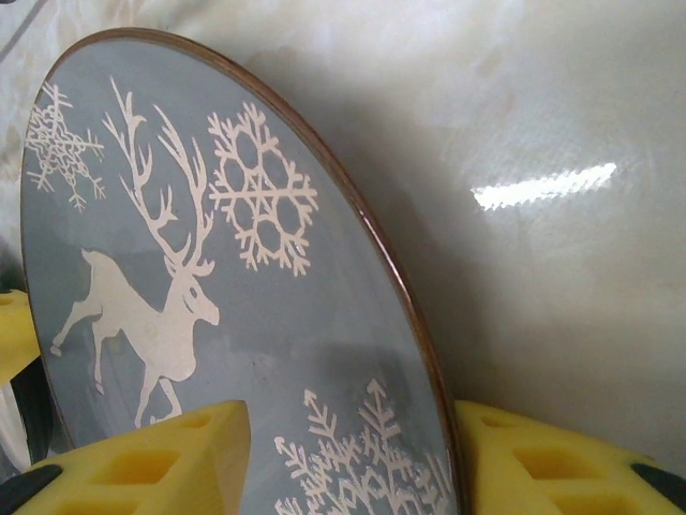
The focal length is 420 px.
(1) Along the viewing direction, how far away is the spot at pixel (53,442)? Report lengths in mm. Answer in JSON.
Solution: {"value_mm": 284}
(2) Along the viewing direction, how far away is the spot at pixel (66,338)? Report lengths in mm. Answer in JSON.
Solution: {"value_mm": 200}
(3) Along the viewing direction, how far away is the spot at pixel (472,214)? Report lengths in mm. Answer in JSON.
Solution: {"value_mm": 83}
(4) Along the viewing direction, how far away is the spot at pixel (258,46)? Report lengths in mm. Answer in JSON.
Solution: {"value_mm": 109}
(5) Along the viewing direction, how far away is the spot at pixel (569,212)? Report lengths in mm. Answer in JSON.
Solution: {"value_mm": 73}
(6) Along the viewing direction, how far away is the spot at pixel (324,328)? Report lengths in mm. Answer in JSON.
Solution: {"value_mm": 101}
